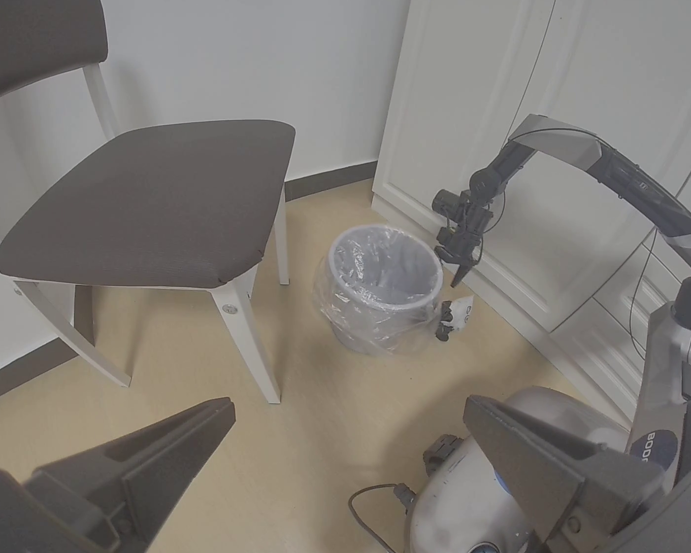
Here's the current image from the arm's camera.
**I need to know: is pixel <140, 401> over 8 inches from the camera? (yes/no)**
yes

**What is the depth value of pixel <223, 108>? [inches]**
Close to 24.3 inches.

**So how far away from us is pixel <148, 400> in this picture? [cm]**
44.8 centimetres from the camera.

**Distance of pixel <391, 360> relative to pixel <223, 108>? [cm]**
84.2 centimetres

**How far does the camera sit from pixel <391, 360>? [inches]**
Close to 24.0 inches.

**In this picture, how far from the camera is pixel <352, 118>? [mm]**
I'd estimate 929 millimetres.

